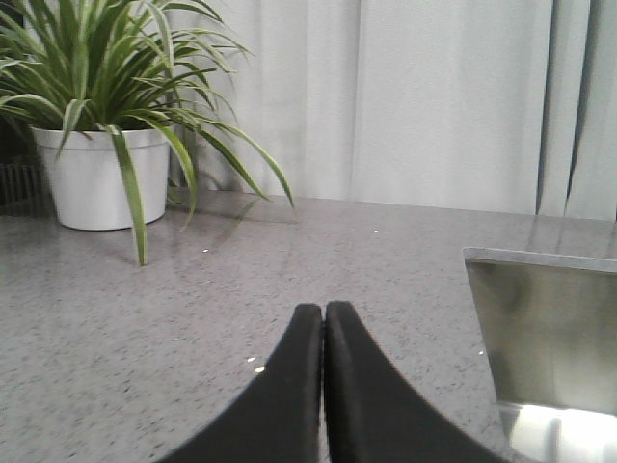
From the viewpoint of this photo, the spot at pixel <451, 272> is 51.4 cm away.
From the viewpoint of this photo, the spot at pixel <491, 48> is 68.6 cm away.
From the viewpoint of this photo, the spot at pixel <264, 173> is 82.8 cm away.
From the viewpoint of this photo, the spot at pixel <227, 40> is 78.6 cm away.
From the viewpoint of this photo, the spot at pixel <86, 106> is 54.8 cm away.
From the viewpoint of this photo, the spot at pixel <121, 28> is 55.0 cm away.
